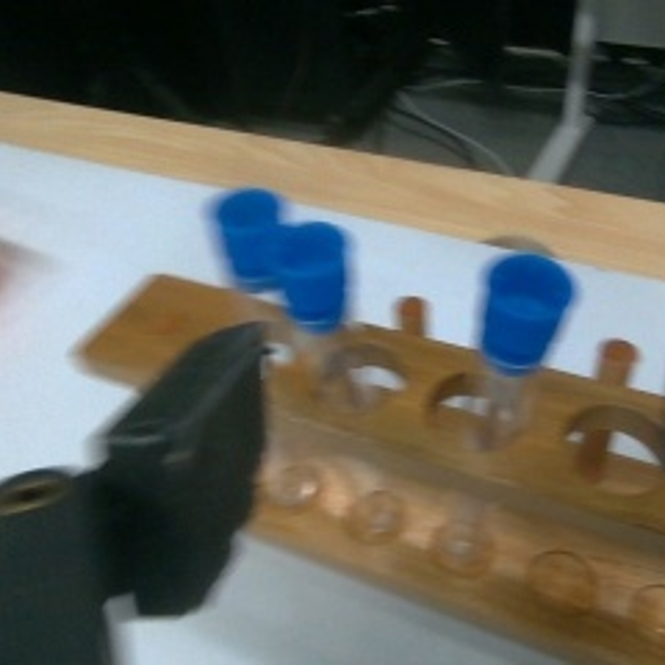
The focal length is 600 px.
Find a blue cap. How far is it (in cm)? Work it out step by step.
Location: (530, 286)
Opposite edges: (518, 373), (534, 255)
Apparent span = sqrt((534 - 518)**2 + (373 - 255)**2) = 119 px
Actual span ~ 2.2 cm
Distance from the camera = focal length * actual span / apparent span = 600 * 2.2 / 119 = 11.1 cm
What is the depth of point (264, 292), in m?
0.139
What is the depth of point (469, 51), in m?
1.718
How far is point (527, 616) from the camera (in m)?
0.172
